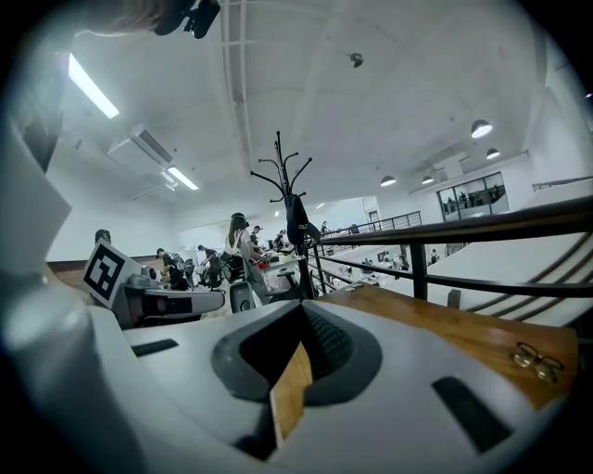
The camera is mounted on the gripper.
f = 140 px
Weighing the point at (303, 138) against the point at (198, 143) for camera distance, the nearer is the point at (198, 143).
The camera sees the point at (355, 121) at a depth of 9 feet.
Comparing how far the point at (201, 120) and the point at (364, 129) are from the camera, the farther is the point at (364, 129).
